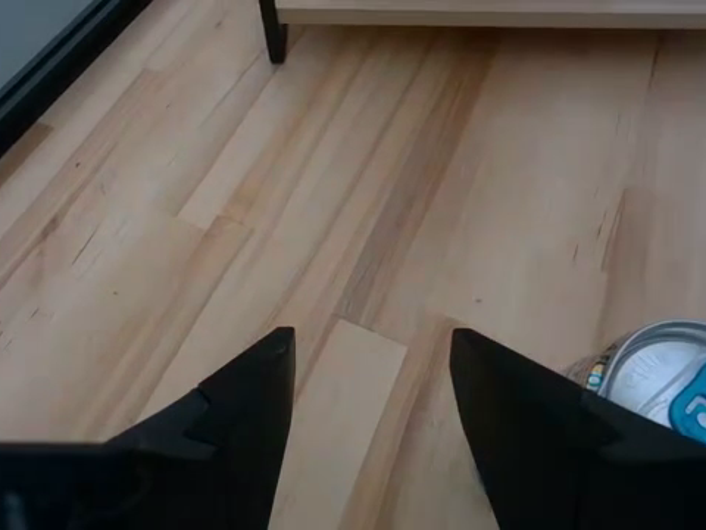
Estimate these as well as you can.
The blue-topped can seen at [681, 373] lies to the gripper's right.
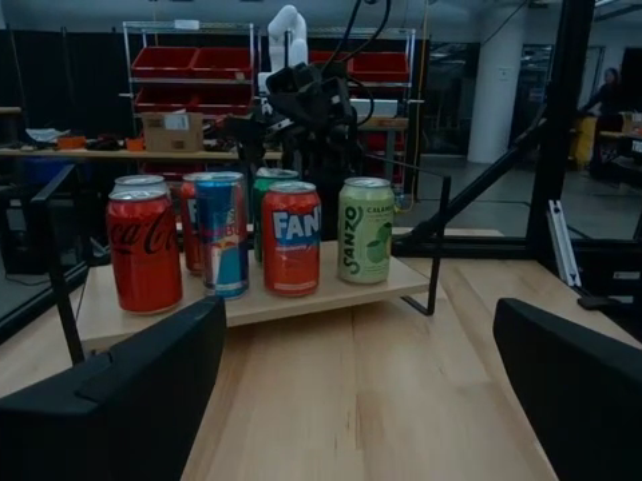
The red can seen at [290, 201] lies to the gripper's left.
